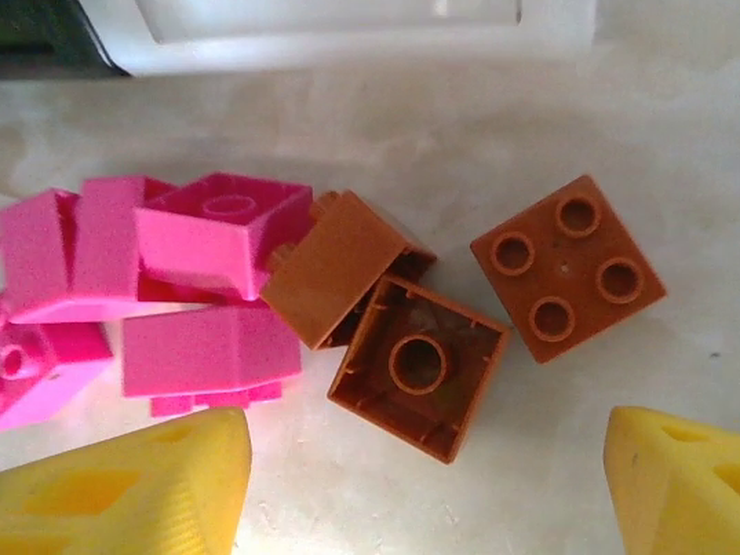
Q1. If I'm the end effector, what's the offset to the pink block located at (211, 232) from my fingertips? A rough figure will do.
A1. left: 49 mm; up: 18 mm; forward: 43 mm

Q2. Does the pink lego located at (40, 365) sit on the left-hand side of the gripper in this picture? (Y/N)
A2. Y

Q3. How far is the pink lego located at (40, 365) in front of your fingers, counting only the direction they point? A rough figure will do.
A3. 49 mm

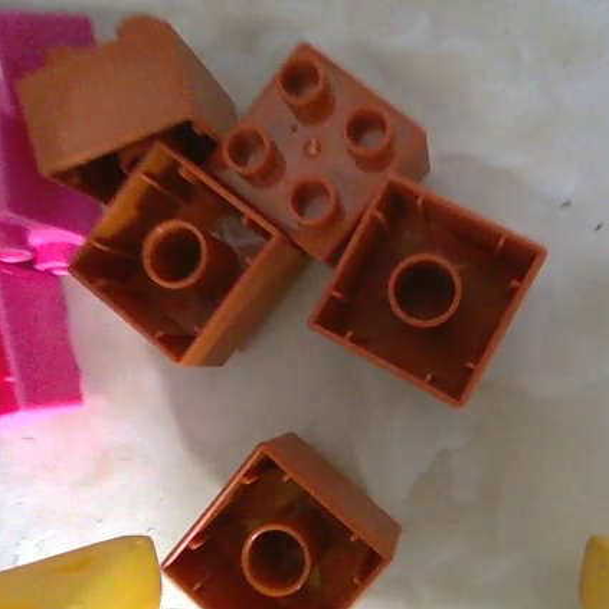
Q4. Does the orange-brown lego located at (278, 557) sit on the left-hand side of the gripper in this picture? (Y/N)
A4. Y

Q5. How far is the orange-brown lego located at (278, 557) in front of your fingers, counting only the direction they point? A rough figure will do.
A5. 14 mm

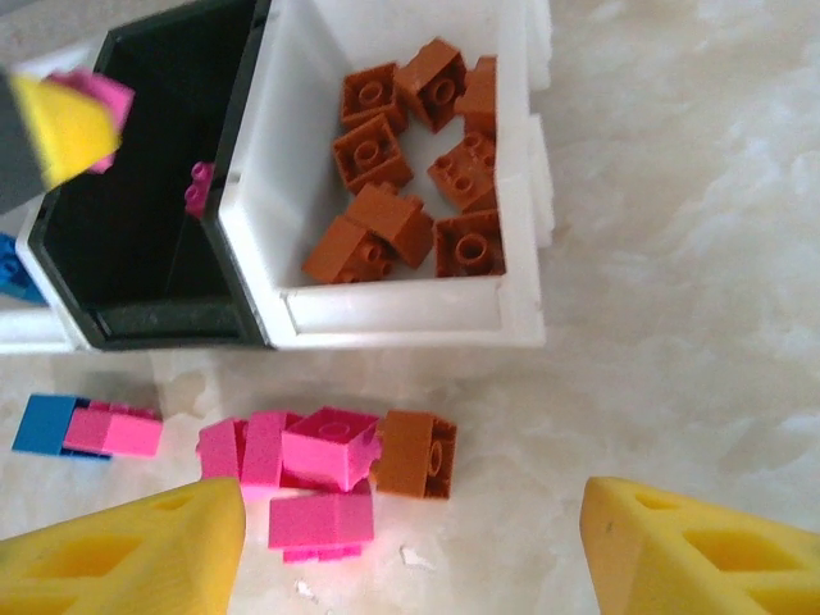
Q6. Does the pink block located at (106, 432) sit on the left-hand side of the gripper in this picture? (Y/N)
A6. Y

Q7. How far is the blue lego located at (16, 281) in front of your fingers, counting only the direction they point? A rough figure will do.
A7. 226 mm

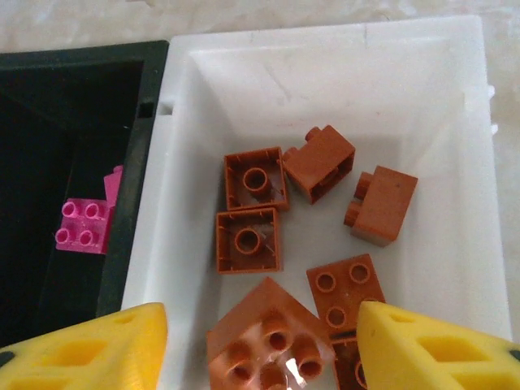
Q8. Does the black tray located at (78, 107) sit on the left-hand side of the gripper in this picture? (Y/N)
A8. Y

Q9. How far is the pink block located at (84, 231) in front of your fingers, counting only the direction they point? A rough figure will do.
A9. 88 mm

